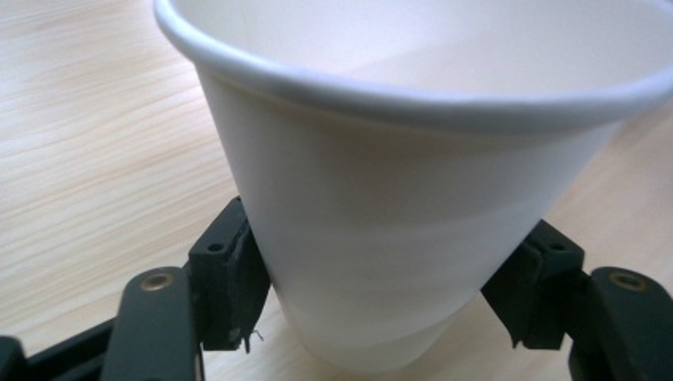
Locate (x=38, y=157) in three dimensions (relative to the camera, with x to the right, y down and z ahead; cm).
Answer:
(-15.5, -1.7, 17.7)

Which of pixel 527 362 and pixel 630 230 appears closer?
pixel 527 362

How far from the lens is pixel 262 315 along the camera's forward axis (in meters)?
0.137

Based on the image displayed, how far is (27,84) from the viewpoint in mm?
209

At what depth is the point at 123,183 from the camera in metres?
0.170

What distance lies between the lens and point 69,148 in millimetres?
182

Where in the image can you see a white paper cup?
[397,208]

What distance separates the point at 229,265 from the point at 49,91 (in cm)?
21.8

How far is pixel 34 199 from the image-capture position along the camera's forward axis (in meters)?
0.163

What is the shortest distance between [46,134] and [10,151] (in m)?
0.018

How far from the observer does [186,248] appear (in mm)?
152

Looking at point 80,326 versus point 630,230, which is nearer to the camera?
point 80,326

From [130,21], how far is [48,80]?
75 millimetres

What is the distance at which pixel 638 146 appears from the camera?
0.645 ft

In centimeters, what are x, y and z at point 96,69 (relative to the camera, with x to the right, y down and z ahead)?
(-15.5, -7.8, 22.0)

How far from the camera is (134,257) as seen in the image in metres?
0.149

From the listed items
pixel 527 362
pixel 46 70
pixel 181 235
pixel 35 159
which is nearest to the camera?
pixel 527 362

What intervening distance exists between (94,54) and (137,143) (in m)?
0.096
